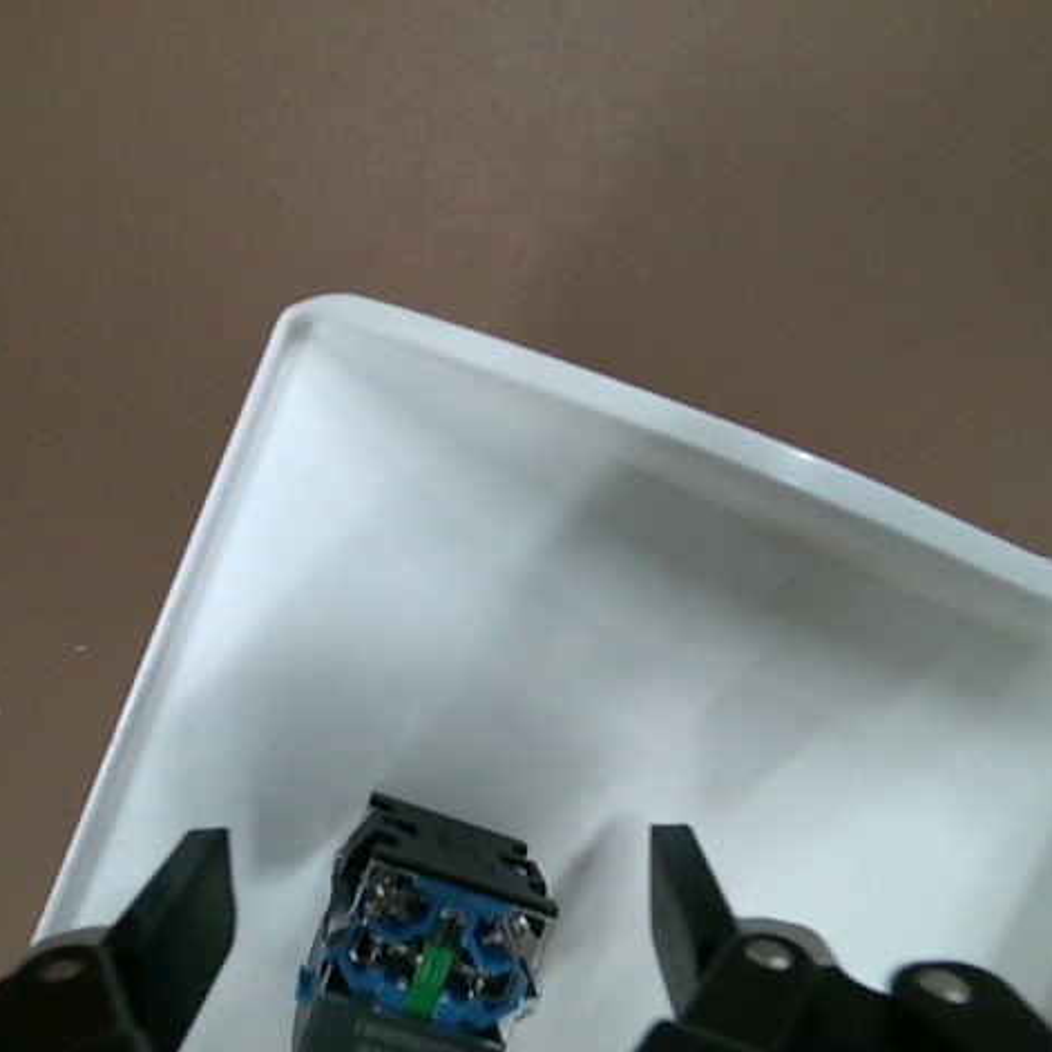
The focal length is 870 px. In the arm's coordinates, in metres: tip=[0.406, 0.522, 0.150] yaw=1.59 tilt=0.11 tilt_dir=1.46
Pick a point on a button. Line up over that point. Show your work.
Button: pixel (425, 950)
Spot straight below the gripper: (439, 854)
Offset right in the image ~ -0.003 m
Offset up in the image ~ -0.004 m
Image right, in the arm's axes = (cos(yaw), sin(yaw)) = (cos(1.59), sin(1.59)) = (-0.019, 1.000)
Image up, in the arm's axes = (-sin(yaw), cos(yaw)) = (-1.000, -0.019)
Move = offset right * image right + offset up * image up = -0.003 * (-0.019, 1.000) + (-0.004) * (-1.000, -0.019) = (0.004, -0.003) m
Target = tip + move = (0.406, 0.522) + (0.004, -0.003) = (0.410, 0.519) m
Length of the move = sqrt(0.004**2 + (-0.003)**2) = 0.005 m
Lined up before the move (within 0.02 m)? 0.005 < 0.02, so yes
